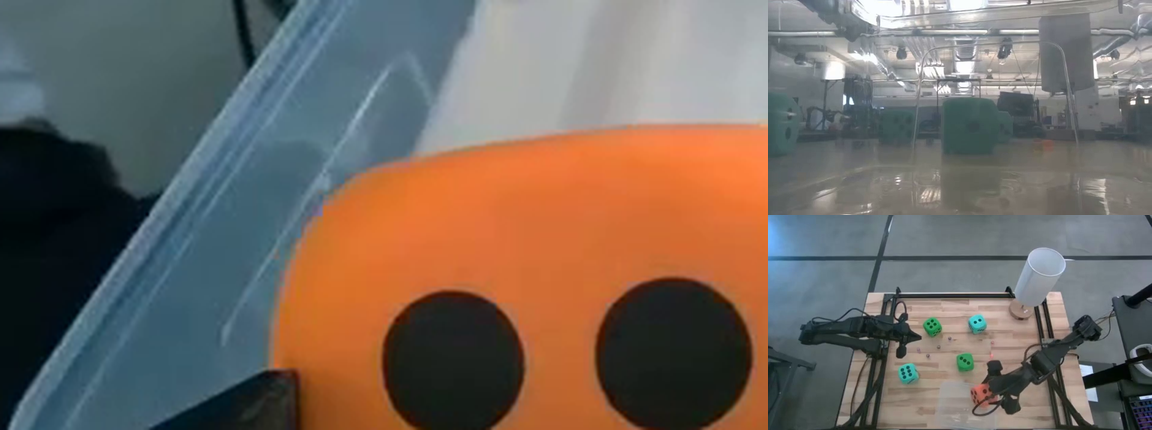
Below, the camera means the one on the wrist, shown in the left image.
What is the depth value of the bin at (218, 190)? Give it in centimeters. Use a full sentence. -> Along the camera's viewing axis, the bin at (218, 190) is 26.4 centimeters out.
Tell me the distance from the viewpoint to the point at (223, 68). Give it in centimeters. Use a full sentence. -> The point at (223, 68) sits 152.4 centimeters from the camera.
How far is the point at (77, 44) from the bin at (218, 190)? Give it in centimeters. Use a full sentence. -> The real-world distance between the point at (77, 44) and the bin at (218, 190) is approximately 145.0 centimeters.
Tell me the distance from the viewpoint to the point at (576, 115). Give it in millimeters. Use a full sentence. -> From the viewpoint of this photo, the point at (576, 115) is 409 millimeters away.
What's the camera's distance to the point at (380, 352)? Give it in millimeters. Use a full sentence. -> In camera coordinates, the point at (380, 352) has a depth of 104 millimeters.
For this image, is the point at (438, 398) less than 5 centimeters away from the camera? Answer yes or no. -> no
